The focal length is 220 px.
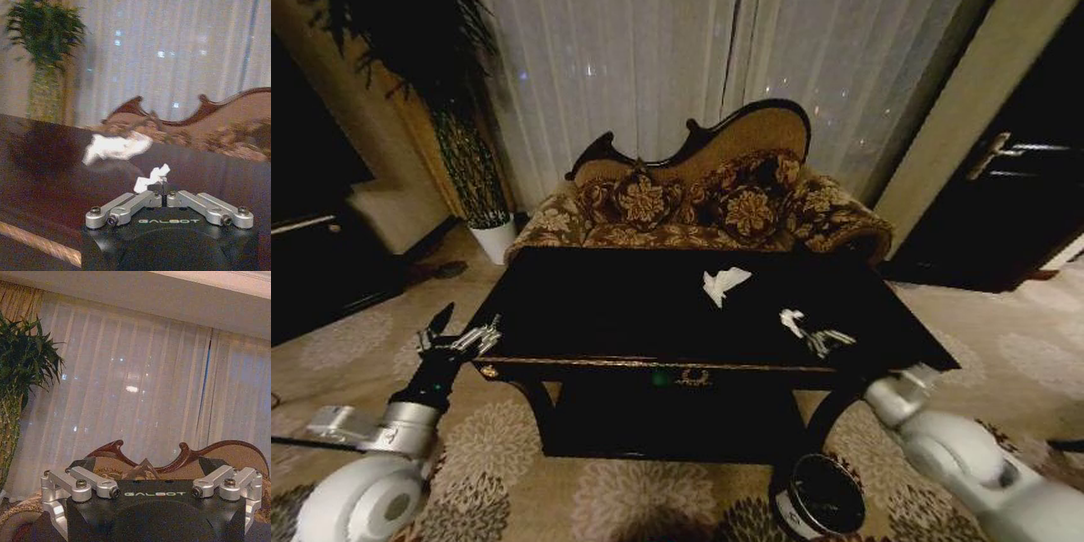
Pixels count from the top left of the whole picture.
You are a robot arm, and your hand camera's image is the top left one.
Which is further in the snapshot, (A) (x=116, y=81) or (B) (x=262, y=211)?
(A) (x=116, y=81)

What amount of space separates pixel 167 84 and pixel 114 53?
2.517 ft

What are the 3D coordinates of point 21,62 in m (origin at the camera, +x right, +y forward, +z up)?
(-1.440, 2.896, 0.923)

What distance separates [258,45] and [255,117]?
97.9 centimetres

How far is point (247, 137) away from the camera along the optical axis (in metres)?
1.440

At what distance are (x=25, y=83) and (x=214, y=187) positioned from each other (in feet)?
10.361

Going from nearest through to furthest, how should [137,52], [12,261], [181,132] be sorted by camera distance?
[12,261]
[181,132]
[137,52]

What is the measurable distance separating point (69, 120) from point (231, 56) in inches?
83.75

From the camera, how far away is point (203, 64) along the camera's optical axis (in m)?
2.321

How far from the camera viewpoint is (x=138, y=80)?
2.632 meters

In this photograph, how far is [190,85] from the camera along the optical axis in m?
2.412

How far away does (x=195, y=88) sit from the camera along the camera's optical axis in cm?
239.5

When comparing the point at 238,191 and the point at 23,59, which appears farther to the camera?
the point at 23,59

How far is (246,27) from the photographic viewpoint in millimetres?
2123

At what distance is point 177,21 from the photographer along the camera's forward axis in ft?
7.731

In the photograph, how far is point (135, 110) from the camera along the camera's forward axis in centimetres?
202.8

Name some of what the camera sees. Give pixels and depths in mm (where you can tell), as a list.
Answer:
- crumpled white paper (116, 148): 476 mm
- smaller white paper scrap (153, 178)

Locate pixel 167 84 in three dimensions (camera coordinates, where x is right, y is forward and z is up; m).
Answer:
(0.366, 2.507, 0.590)
